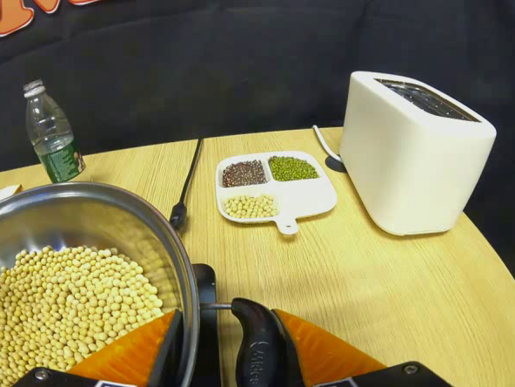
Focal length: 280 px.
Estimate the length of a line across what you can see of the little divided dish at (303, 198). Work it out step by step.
Real size: about 15.4 cm
Opposite edges: (217, 197), (334, 189)
Apparent size = sqrt((334 - 217)^2 + (197 - 189)^2) = 117 px
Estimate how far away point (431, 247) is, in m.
0.248
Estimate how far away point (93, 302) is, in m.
0.171
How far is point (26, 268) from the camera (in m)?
0.192
